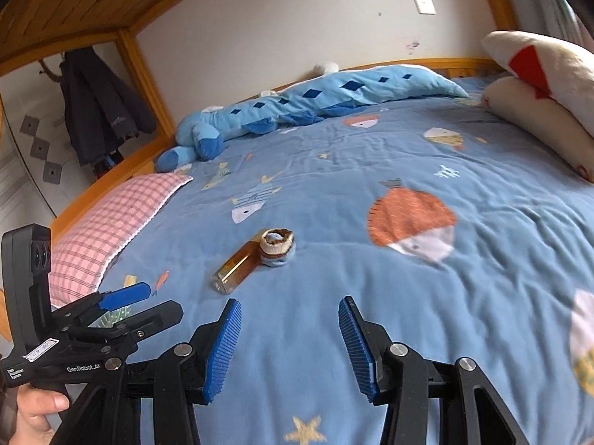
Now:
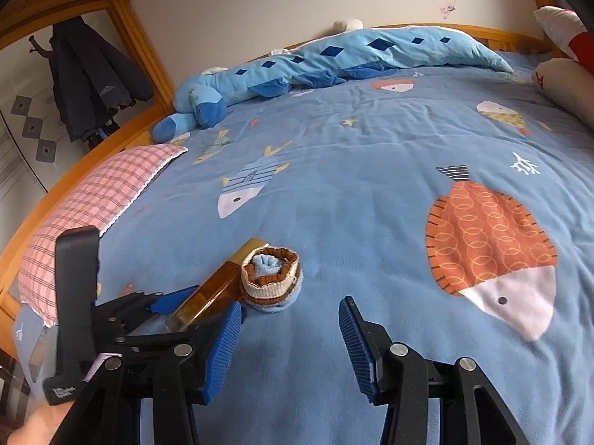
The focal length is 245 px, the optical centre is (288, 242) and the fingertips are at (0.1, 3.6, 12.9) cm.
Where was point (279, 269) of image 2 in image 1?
[282, 238]
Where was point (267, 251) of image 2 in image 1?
[274, 231]
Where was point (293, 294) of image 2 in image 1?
[290, 252]
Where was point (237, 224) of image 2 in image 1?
[249, 226]
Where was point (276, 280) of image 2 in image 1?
[282, 241]
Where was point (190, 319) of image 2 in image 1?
[225, 276]
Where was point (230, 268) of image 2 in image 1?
[251, 244]
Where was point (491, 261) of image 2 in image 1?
[408, 229]
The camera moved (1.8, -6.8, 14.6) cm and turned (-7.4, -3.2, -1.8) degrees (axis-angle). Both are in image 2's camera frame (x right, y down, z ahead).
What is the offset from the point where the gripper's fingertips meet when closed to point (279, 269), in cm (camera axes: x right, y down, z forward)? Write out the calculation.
Match in image 1: (282, 238)
Lens distortion: small
Without the rotation = (282, 238) rotated by (7.4, 3.2, 1.8) degrees = (296, 206)
Disparity in y = 206 - 269 = -63 px
Pixels from centre = 206 - 242 = -36 px
Depth = (focal length * move down - pixels from centre * move ahead) / disparity = (245 * (-6.8) - (-36) * 14.6) / (-63) = (-1666 - (-525.6)) / (-63) = -1140.4 / (-63) = 18.1 cm
Right of the camera = (x - centre x) * depth / focal length = (279 - 288) * 18.1 / 245 = -0.7 cm
Down from the camera = (y - centre y) * depth / focal length = (269 - 242) * 18.1 / 245 = 2.0 cm
From the fingertips = (right, down, depth) - fingertips = (-0.7, 2.0, 18.1) - (0.1, 3.6, 12.9) = (-0.8, -1.6, 5.2) cm
Would the fingertips close on that exact spot? no
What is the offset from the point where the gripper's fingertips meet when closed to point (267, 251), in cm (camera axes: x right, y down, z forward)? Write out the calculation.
Match in image 1: (274, 231)
Lens distortion: small
Without the rotation = (274, 231) rotated by (7.4, 3.2, 1.8) degrees = (288, 199)
Disparity in y = 199 - 251 = -52 px
Pixels from centre = 199 - 242 = -43 px
Depth = (focal length * move down - pixels from centre * move ahead) / disparity = (245 * (-6.8) - (-43) * 14.6) / (-52) = (-1666 - (-627.8)) / (-52) = -1038.2 / (-52) = 20.0 cm
Right of the camera = (x - centre x) * depth / focal length = (267 - 288) * 20.0 / 245 = -1.7 cm
Down from the camera = (y - centre y) * depth / focal length = (251 - 242) * 20.0 / 245 = 0.7 cm
From the fingertips = (right, down, depth) - fingertips = (-1.7, 0.7, 20.0) - (0.1, 3.6, 12.9) = (-1.8, -2.9, 7.1) cm
Would the fingertips close on that exact spot? no
